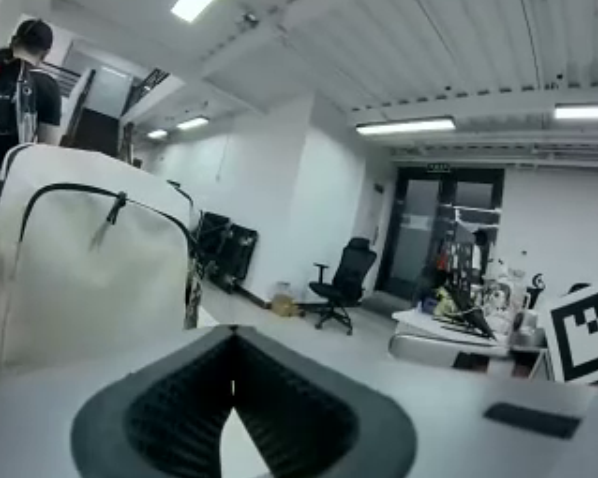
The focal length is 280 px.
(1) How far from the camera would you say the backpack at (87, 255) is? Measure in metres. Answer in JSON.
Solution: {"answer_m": 0.278}
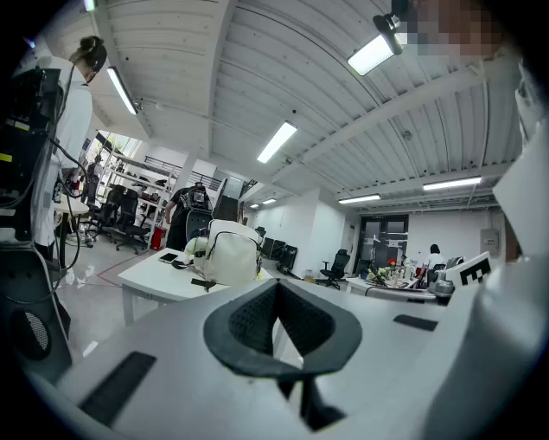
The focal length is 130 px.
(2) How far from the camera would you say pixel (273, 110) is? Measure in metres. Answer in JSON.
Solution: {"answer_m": 1.662}
